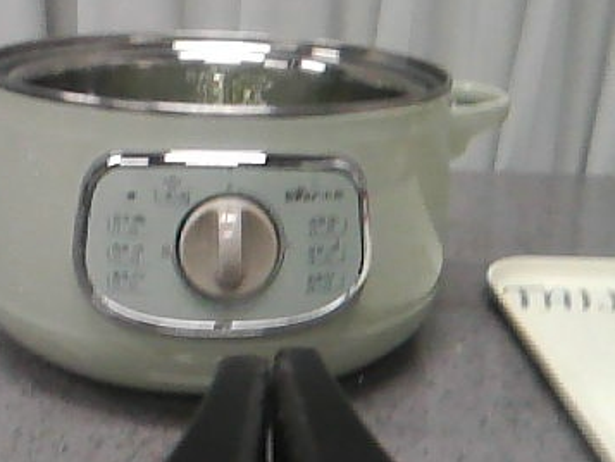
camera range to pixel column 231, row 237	32.1 cm
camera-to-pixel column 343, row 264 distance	35.0 cm
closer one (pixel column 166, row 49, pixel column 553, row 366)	pixel column 553, row 366
